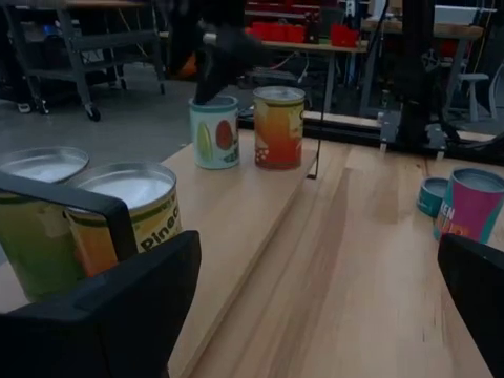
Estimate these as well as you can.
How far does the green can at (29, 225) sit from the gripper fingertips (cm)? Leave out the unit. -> 21.2
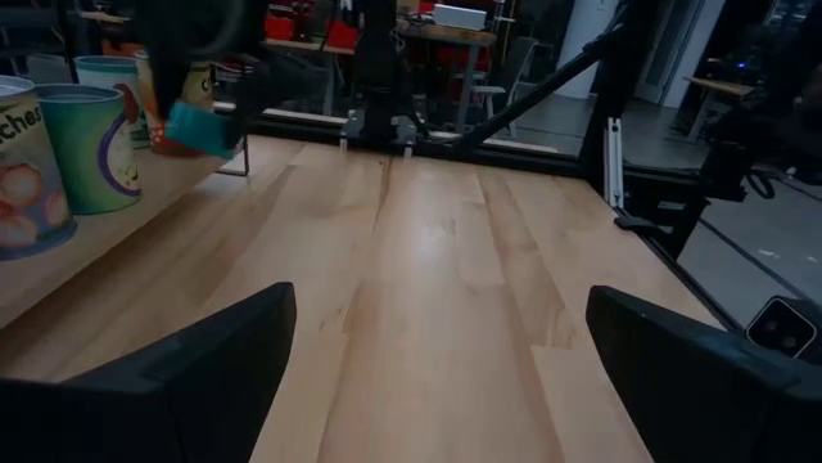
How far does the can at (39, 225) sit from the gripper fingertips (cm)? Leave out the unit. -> 29.6
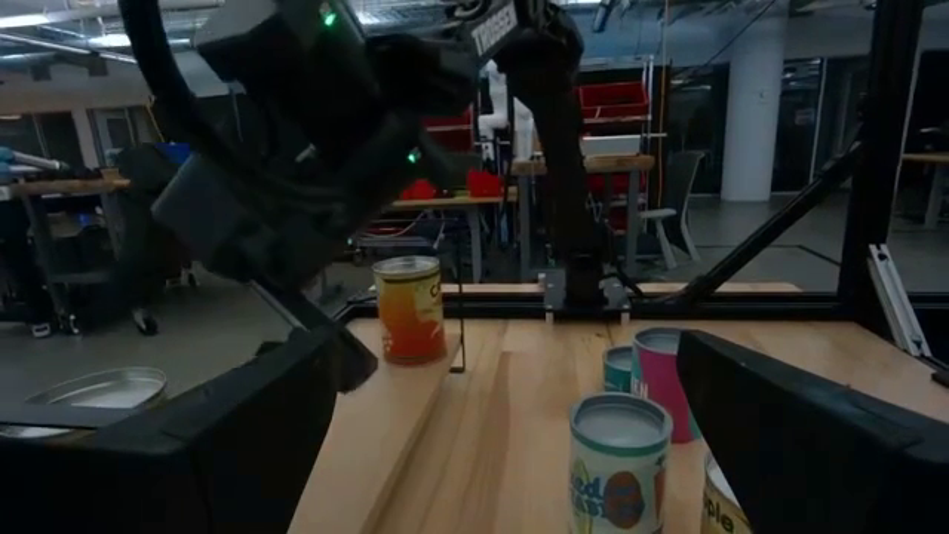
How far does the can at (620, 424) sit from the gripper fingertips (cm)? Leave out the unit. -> 22.7
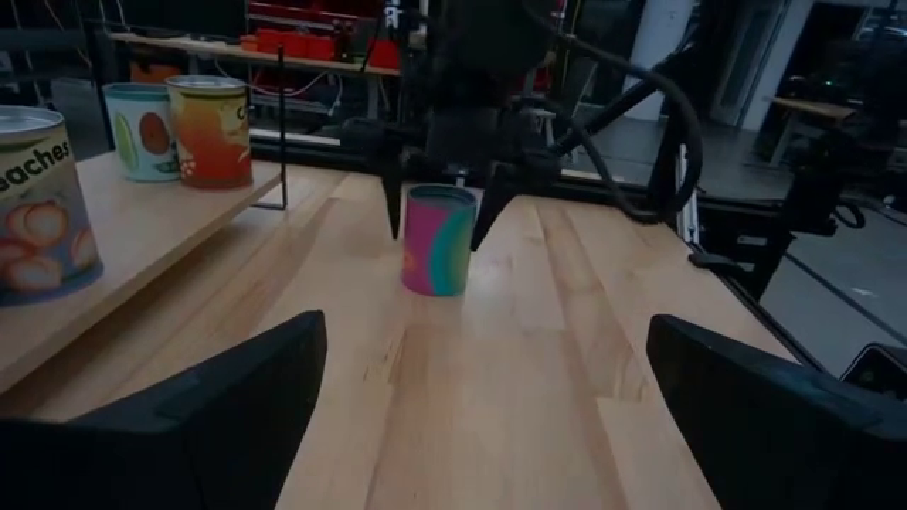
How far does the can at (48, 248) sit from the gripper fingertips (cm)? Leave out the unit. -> 28.9
